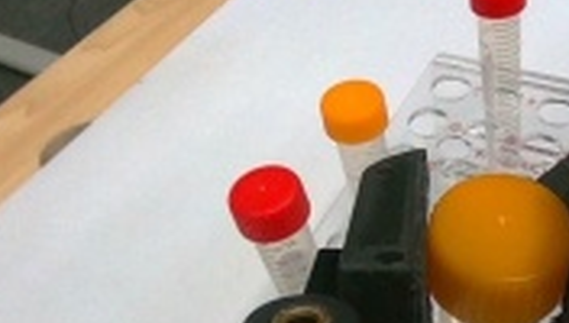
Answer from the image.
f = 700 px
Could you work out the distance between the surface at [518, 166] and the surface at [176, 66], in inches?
Straight-line distance, the surface at [518, 166] to the surface at [176, 66]: 10.8 inches.
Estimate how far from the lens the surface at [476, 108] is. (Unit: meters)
The camera sees the surface at [476, 108] at a depth of 0.287 meters.
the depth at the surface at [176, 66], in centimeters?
The camera sees the surface at [176, 66] at a depth of 47.7 centimeters.
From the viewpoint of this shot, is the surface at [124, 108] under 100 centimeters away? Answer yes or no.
Yes.
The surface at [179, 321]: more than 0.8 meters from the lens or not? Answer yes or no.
No.
